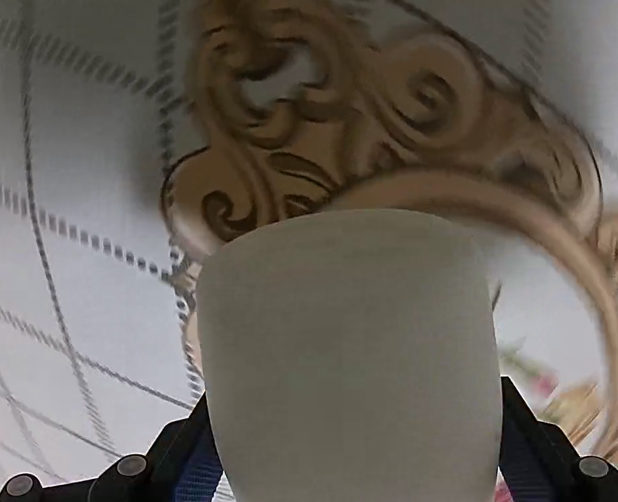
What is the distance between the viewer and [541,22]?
0.095 m

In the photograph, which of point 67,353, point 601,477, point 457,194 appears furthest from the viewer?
point 67,353

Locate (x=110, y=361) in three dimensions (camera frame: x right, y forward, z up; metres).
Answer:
(-0.080, 0.149, -0.043)

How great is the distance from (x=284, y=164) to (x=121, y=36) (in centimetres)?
6.5

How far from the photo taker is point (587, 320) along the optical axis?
0.449 ft

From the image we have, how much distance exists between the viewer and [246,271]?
80 mm

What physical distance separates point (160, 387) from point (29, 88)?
0.121 meters

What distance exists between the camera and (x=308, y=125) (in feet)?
0.370

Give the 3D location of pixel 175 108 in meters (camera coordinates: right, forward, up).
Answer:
(-0.039, 0.111, 0.041)

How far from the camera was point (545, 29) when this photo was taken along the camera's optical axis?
0.315 ft

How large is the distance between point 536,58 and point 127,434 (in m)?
0.217

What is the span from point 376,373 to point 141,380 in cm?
11.7

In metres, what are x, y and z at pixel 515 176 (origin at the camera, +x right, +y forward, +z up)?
(0.063, 0.116, 0.024)

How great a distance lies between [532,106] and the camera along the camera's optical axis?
0.107m

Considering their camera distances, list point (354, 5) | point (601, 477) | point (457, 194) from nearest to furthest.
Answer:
1. point (601, 477)
2. point (354, 5)
3. point (457, 194)

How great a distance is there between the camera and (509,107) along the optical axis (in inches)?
4.22

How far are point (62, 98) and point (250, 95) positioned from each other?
0.063m

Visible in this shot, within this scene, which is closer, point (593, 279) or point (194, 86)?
point (194, 86)

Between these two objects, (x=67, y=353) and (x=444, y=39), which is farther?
(x=67, y=353)

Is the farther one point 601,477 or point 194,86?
point 194,86

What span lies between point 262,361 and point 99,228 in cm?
8.5

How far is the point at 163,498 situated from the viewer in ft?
0.209

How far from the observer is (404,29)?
0.329 feet
